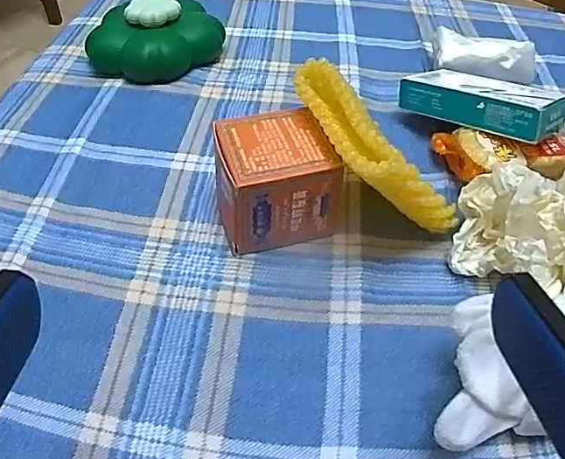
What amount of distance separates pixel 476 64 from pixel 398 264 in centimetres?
17.2

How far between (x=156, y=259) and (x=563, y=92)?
0.303 m

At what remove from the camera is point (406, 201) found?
22.3 cm

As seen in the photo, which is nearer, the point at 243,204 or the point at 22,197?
the point at 243,204

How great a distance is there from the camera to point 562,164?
266 millimetres

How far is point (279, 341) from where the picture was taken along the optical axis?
215 mm

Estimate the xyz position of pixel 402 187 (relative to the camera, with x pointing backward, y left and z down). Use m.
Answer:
(-0.217, -0.049, -0.016)

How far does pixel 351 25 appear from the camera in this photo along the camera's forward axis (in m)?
0.397

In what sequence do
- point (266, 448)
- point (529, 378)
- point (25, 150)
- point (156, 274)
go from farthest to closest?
point (25, 150)
point (156, 274)
point (266, 448)
point (529, 378)

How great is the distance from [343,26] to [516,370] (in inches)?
13.79

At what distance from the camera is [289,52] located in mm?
366

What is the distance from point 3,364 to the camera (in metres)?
0.090

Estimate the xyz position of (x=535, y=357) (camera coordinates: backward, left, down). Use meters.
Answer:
(-0.092, -0.047, 0.026)

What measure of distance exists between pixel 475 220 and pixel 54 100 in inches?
10.28

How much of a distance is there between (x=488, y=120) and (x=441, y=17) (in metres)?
0.199

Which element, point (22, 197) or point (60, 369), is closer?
point (60, 369)

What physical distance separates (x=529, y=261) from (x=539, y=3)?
1.991 m

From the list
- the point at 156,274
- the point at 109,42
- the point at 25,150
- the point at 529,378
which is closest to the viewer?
the point at 529,378

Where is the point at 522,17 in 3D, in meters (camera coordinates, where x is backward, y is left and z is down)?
(-0.430, -0.223, -0.184)

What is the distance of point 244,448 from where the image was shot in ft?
0.603

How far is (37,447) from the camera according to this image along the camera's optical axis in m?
0.176

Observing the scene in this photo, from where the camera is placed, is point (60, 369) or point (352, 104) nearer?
point (60, 369)

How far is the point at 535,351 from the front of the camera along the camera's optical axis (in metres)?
0.092
